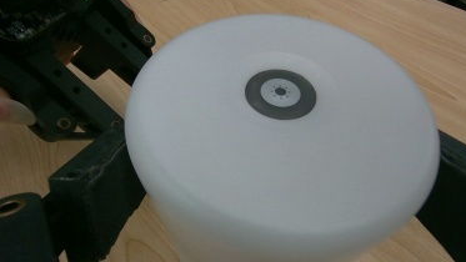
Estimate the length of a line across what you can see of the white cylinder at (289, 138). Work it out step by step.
True size ~ 7.3 cm
Opposite edges: (126, 138), (437, 138)
Apparent size = 437 - 126 = 311 px
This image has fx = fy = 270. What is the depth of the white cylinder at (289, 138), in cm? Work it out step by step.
Distance = focal length * true size / apparent size = 270 * 7.3 / 311 = 6.3 cm
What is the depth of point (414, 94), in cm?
7.2
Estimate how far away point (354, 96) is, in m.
0.070
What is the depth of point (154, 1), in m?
0.345
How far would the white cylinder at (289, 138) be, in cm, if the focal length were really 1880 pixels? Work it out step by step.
Distance = focal length * true size / apparent size = 1880 * 7.3 / 311 = 44.1 cm
